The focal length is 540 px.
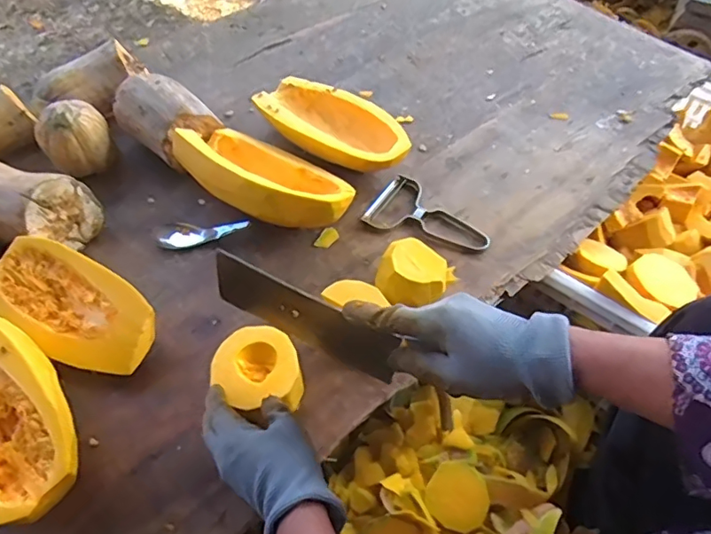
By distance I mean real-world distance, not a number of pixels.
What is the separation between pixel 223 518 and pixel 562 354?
33.8cm

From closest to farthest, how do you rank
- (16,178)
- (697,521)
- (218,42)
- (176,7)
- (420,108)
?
(697,521) → (16,178) → (420,108) → (218,42) → (176,7)

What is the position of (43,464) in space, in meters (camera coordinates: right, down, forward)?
(-0.265, 0.168, 0.456)

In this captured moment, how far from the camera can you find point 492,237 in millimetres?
650

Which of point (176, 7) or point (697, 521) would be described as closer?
point (697, 521)

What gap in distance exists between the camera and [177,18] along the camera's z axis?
160.6 centimetres

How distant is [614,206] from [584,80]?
252 millimetres

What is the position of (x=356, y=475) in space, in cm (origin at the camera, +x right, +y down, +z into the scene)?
(0.1, 22.1, 57.1)

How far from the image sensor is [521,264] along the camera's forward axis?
62.8 centimetres

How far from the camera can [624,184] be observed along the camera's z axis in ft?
2.30

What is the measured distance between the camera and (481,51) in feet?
2.92

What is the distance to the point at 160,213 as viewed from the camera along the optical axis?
69.8 centimetres

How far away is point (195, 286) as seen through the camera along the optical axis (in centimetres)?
62.9

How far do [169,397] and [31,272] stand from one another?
0.699 ft

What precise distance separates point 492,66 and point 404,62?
141mm

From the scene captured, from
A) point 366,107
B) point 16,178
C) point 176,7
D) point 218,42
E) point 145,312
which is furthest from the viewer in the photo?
point 176,7

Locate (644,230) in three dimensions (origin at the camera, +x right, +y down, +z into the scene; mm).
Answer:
(381, -49, 709)

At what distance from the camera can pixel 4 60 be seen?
58.55 inches

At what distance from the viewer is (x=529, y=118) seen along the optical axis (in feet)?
2.58

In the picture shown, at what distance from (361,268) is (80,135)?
0.39 meters

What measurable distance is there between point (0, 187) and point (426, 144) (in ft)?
1.74

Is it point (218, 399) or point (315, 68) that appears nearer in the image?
point (218, 399)

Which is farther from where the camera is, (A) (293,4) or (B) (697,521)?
(A) (293,4)
